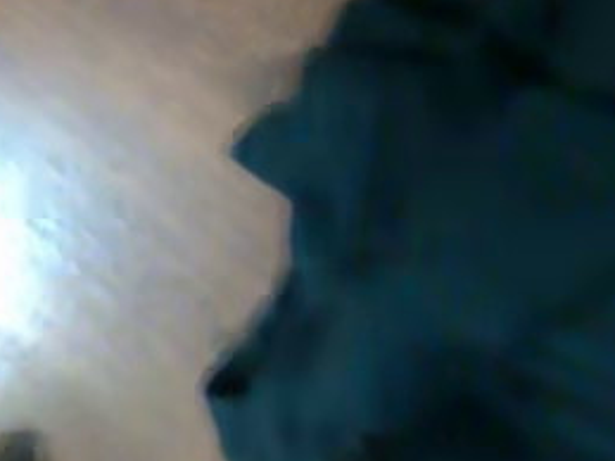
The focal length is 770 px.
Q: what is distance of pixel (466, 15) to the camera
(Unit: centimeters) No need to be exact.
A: 22 centimeters
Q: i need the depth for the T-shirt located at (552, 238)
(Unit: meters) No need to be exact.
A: 0.20 meters
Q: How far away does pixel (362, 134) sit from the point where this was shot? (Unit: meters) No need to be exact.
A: 0.22 meters
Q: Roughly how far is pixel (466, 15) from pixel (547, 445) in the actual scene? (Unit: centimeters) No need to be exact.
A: 12 centimeters
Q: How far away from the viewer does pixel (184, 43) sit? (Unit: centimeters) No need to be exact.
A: 26 centimeters
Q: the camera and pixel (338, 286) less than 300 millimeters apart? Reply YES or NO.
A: YES
